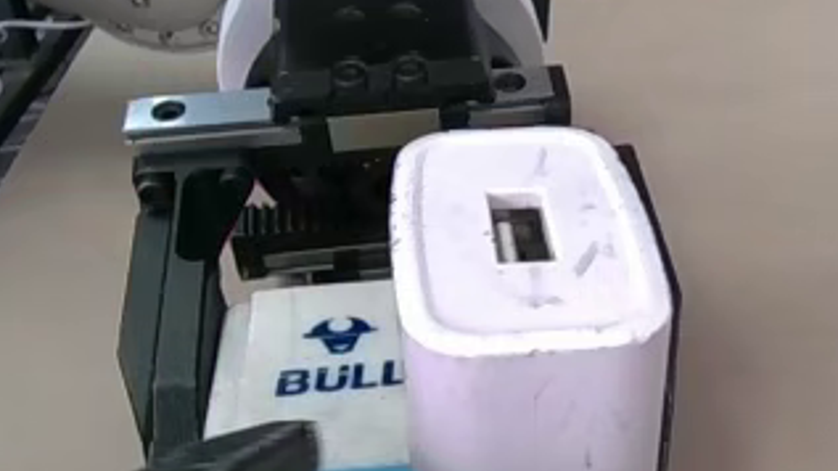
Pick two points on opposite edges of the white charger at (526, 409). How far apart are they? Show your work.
Real size ~ 2.4 cm
Opposite edges: (407, 420), (663, 398)
Apparent size = sqrt((663 - 407)**2 + (420 - 398)**2) = 257 px
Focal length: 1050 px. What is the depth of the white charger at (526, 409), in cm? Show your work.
Distance from the camera = focal length * real size / apparent size = 1050 * 2.4 / 257 = 9.8 cm
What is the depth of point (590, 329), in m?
0.095
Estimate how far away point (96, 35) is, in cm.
35.9
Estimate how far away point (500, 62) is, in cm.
20.2
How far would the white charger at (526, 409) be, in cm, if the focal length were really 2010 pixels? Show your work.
Distance from the camera = focal length * real size / apparent size = 2010 * 2.4 / 257 = 18.8 cm
